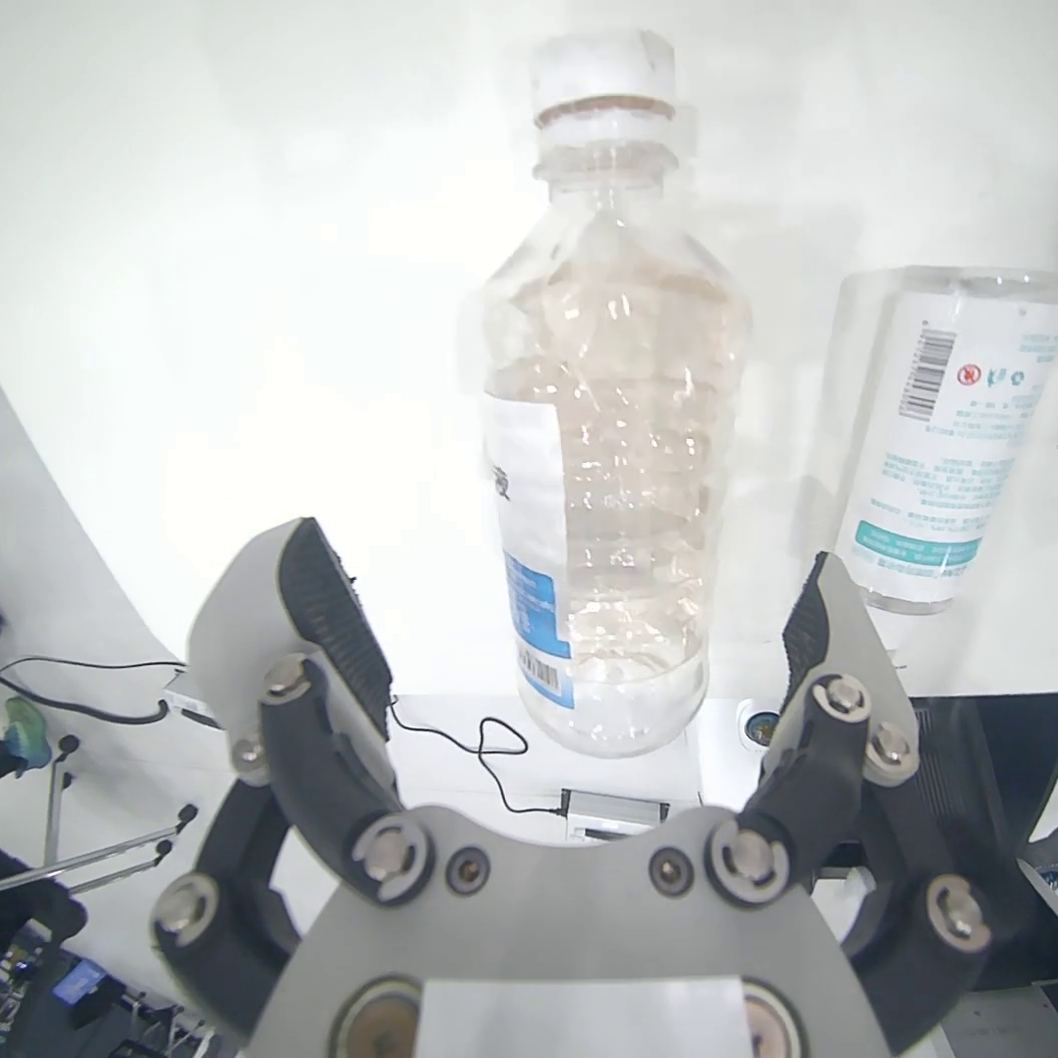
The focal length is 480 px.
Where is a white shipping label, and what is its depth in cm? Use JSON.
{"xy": [965, 365], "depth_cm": 10.8}
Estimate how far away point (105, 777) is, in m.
1.66
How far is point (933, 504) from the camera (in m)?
0.12
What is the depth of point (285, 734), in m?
0.07
